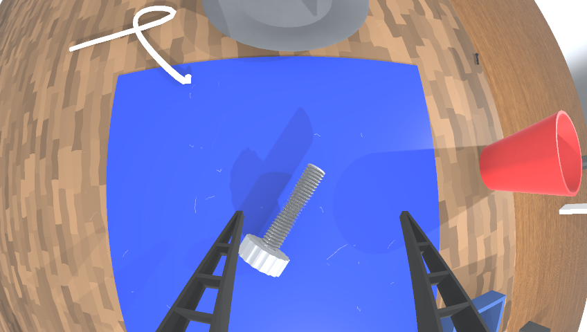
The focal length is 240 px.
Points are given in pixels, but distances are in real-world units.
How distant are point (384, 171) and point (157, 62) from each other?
0.252 m

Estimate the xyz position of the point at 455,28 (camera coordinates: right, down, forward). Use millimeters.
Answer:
(231, -196, 250)

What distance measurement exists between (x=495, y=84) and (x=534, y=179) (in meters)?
1.977

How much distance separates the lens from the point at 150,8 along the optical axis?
20.9 centimetres

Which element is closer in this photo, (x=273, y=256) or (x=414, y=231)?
(x=414, y=231)

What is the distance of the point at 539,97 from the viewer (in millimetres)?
1453

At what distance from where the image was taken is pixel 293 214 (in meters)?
0.178

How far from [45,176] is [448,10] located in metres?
0.584

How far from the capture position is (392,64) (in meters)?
0.227

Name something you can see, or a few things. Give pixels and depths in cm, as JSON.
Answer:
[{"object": "bolt", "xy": [269, 245], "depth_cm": 17.2}, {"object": "cup", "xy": [536, 159], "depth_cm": 13.7}, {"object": "tray", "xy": [487, 315], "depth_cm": 19.8}]

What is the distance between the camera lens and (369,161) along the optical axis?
21.1cm

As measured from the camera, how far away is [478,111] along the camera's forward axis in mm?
234

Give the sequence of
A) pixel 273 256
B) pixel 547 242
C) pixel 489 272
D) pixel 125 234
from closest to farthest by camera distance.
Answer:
1. pixel 273 256
2. pixel 125 234
3. pixel 489 272
4. pixel 547 242

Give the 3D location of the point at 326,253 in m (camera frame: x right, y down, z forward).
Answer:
(0.028, 0.075, 0.198)

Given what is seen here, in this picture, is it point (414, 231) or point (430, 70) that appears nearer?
point (414, 231)

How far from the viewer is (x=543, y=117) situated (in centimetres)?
142.5

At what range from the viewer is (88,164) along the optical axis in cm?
18.9

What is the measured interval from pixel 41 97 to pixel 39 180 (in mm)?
117
